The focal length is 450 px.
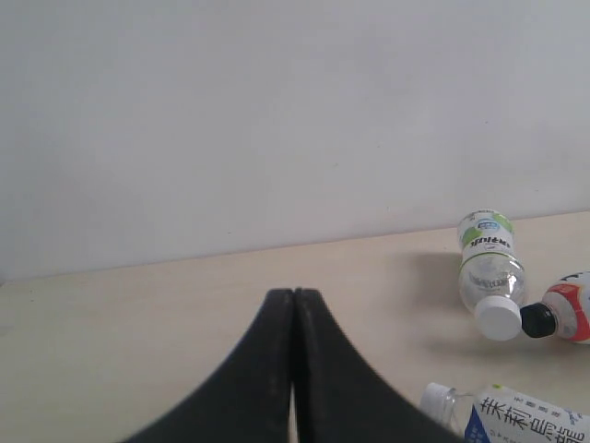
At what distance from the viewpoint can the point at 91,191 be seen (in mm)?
666

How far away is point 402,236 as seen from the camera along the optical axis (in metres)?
0.72

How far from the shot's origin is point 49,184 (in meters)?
0.66

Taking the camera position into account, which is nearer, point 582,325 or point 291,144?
point 582,325

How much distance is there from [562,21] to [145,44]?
564mm

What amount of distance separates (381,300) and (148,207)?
1.201 feet

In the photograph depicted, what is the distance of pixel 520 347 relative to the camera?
1.499ft

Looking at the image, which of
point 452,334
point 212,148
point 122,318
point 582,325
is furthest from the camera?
point 212,148

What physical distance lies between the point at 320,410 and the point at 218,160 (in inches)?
24.19

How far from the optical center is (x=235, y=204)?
69.4cm

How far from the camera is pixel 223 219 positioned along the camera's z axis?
2.305 ft

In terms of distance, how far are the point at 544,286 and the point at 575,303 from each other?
13.5 cm

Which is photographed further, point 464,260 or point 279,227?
point 279,227

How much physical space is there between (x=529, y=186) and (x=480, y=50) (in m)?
0.24

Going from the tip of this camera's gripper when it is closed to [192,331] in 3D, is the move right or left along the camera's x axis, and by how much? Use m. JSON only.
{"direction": "left", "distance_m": 0.121}

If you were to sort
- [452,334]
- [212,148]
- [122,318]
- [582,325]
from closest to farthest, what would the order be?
1. [582,325]
2. [452,334]
3. [122,318]
4. [212,148]

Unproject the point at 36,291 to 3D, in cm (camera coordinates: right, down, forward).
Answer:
(-37.9, 13.3, 67.6)

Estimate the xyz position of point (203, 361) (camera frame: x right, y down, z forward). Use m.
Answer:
(-0.096, 0.170, 0.486)

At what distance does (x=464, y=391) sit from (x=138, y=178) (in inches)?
19.66

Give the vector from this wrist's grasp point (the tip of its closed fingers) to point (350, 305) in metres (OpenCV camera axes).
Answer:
(0.068, 0.096, 0.434)

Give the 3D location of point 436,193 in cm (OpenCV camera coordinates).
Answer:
(22.6, -1.2, 71.7)

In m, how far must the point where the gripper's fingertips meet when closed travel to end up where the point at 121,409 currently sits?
0.39

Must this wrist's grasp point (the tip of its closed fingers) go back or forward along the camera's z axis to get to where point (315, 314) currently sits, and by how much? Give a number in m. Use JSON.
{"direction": "back", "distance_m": 0.020}

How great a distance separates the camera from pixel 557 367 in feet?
1.40

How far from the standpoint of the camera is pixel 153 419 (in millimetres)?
418

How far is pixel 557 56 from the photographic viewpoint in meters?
0.65

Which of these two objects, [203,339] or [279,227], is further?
[279,227]
